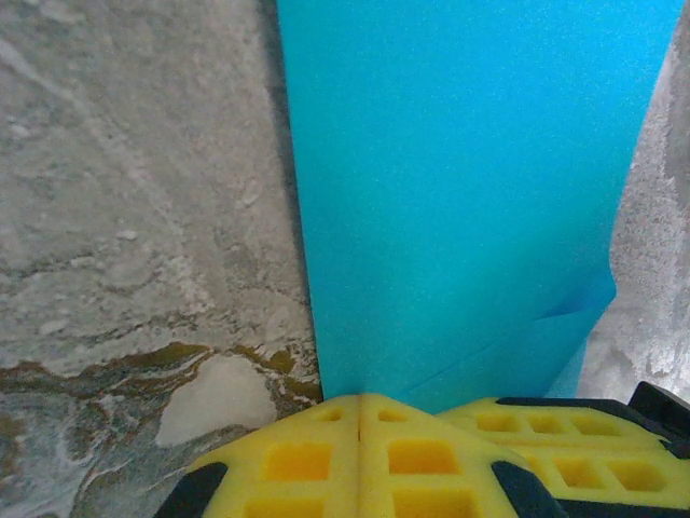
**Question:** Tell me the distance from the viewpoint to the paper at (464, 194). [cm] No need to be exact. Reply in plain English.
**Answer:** The paper at (464, 194) sits 8 centimeters from the camera.

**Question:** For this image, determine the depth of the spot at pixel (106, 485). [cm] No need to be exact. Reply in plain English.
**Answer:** The distance between the lens and the spot at pixel (106, 485) is 7 centimeters.

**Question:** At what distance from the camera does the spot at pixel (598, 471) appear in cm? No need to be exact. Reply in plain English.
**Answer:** The scene depth at the spot at pixel (598, 471) is 9 centimeters.

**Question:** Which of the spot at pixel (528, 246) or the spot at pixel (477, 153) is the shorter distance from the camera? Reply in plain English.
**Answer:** Of the spot at pixel (477, 153) and the spot at pixel (528, 246), the one nearer the lens is the spot at pixel (477, 153).

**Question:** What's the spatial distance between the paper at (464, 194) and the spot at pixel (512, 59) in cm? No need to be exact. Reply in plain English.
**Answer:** Measured in 3D, the distance from the paper at (464, 194) to the spot at pixel (512, 59) is 3 centimeters.

